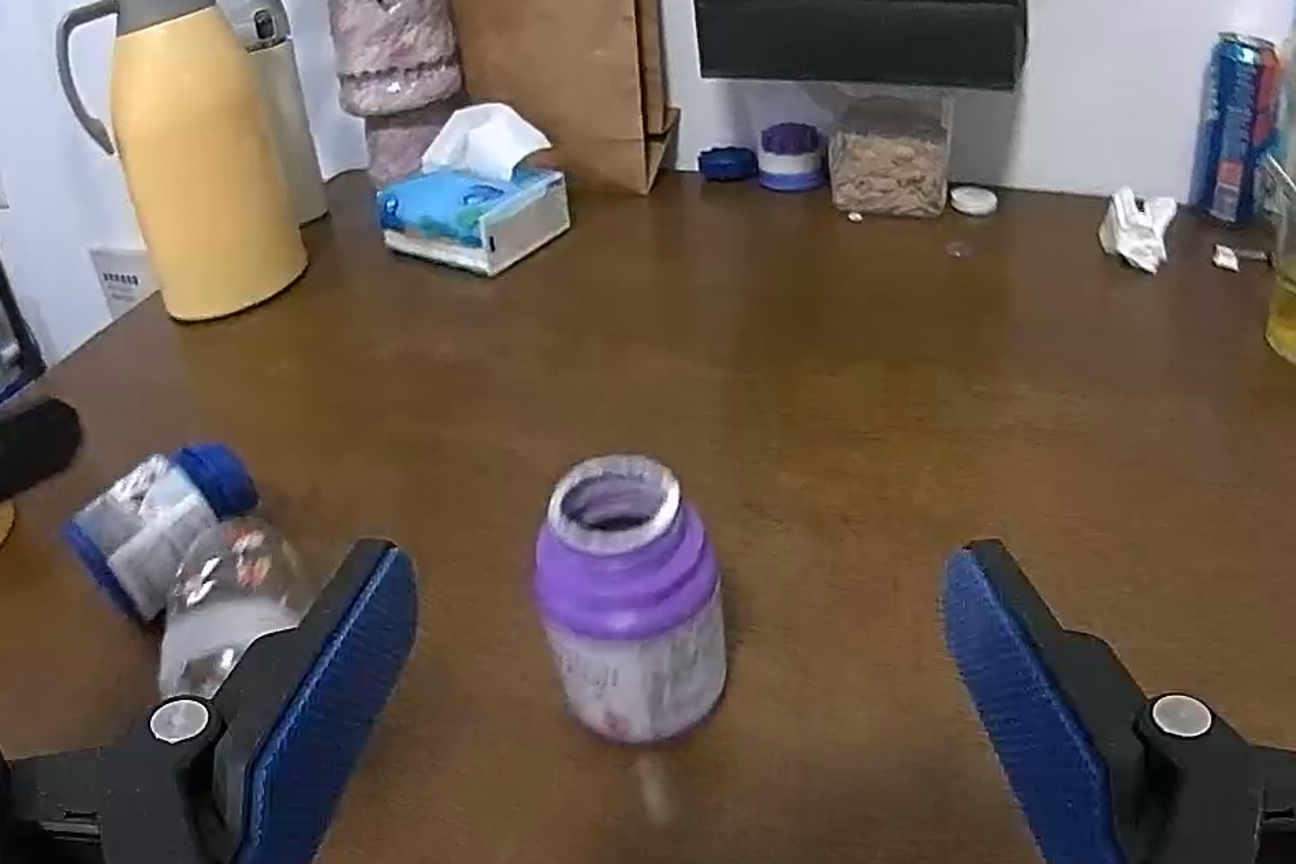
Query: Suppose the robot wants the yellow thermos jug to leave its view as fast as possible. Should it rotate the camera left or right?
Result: right
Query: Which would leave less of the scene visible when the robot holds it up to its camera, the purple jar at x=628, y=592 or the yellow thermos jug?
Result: the yellow thermos jug
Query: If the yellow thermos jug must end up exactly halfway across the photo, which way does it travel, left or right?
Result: right
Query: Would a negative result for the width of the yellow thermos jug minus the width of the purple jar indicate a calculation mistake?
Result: yes
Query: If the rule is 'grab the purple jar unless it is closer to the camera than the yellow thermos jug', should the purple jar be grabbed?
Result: no
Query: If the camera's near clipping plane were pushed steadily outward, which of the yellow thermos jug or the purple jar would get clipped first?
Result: the purple jar
